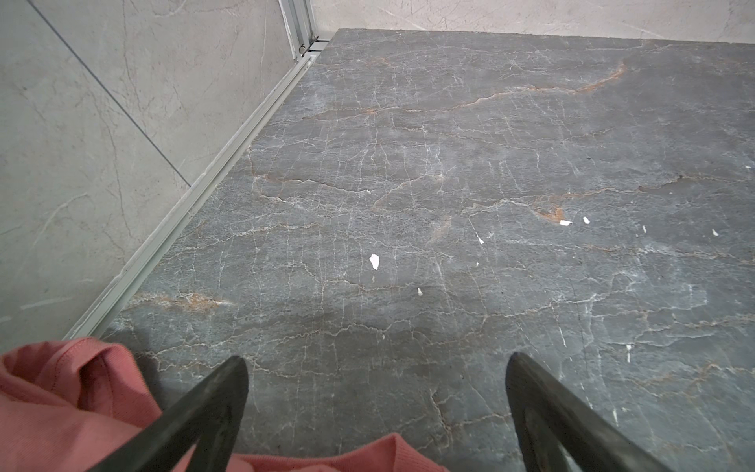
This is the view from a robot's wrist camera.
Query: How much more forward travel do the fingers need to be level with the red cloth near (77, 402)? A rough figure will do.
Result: 1in
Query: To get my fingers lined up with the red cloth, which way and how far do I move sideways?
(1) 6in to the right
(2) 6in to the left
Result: 2
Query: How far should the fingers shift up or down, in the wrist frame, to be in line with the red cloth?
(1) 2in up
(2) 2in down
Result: 2
